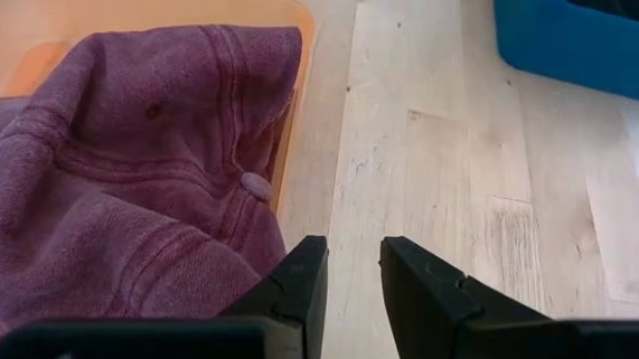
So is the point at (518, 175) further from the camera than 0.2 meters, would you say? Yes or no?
yes
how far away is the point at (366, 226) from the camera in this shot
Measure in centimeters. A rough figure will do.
22
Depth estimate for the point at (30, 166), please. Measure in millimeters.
109
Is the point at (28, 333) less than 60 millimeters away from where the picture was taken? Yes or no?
yes
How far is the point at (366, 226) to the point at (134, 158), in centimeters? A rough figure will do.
13
